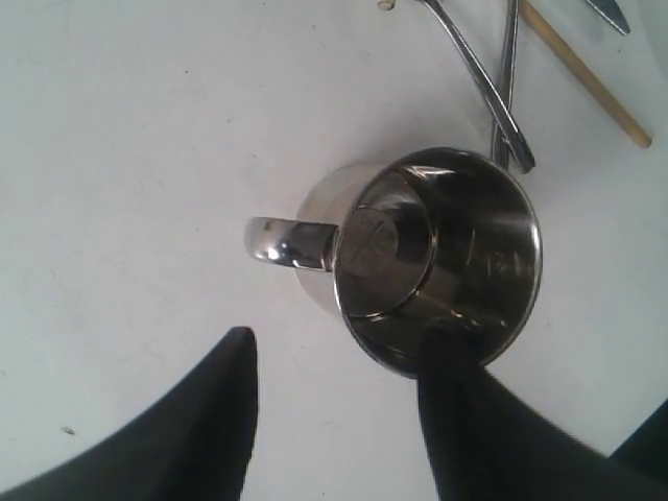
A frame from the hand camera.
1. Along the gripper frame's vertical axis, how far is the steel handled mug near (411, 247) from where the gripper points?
Down by 25 mm.
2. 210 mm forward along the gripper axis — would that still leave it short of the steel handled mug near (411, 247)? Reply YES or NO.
NO.
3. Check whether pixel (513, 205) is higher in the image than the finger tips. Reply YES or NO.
YES.
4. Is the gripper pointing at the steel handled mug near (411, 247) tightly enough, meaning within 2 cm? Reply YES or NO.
NO.
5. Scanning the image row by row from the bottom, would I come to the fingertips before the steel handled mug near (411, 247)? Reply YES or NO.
YES.
